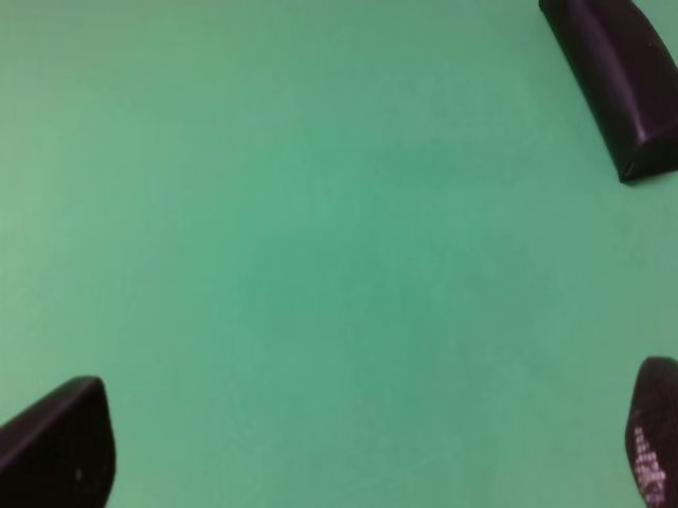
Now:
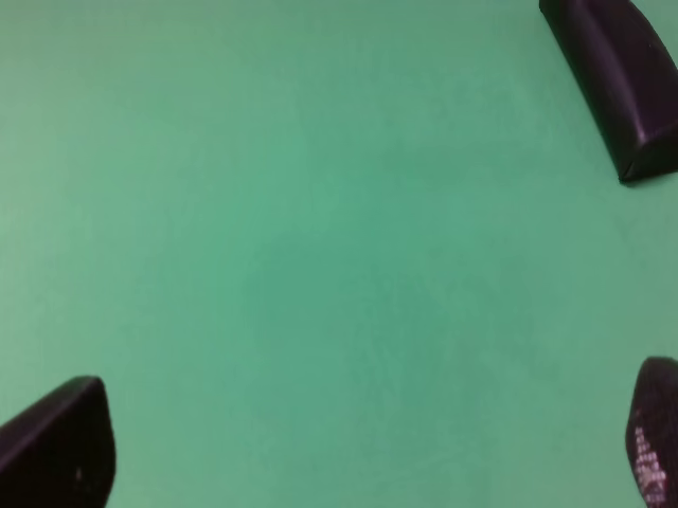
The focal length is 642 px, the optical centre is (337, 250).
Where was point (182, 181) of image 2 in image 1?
[182, 180]
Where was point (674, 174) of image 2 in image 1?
[674, 173]
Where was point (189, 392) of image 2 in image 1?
[188, 391]
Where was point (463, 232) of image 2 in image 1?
[462, 231]
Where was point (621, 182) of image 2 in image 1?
[621, 181]
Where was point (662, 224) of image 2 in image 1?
[662, 224]
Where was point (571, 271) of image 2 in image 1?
[571, 270]
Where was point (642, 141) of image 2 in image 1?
[642, 140]
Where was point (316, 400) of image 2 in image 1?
[315, 399]
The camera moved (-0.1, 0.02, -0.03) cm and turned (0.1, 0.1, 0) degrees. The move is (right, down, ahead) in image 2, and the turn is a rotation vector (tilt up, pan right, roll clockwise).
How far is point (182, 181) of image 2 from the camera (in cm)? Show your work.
In image 1: (182, 180)
Lens distortion: small
Without the rotation = (182, 180) rotated by (-0.1, -0.1, 0) degrees = (181, 181)
Shift in x = 181 - 182 = -1 px, too small to triangulate
Depth ≈ 44.0 cm
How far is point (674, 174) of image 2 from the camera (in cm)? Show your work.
In image 1: (674, 173)
Lens distortion: small
Without the rotation = (674, 173) rotated by (-0.1, -0.1, 0) degrees = (673, 174)
Shift in x = 673 - 674 = -1 px, too small to triangulate
Depth ≈ 43.0 cm
